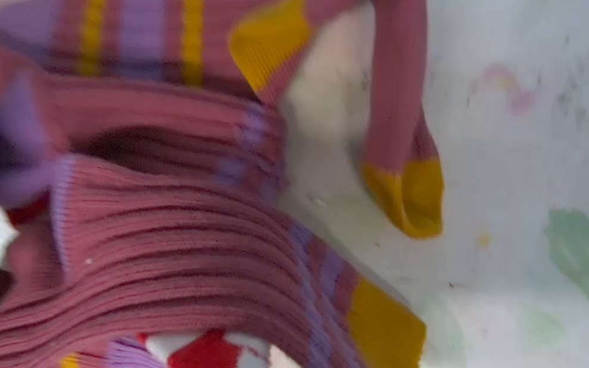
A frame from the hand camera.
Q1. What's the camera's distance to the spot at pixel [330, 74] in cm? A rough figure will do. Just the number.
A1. 21

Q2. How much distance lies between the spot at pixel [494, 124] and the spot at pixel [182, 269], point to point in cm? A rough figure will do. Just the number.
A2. 17

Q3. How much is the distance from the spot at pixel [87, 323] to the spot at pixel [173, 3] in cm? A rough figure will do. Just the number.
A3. 15

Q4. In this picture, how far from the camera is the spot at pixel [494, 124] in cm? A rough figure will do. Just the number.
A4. 21

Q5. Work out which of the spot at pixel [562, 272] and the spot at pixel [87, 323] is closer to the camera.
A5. spot at pixel [87, 323]

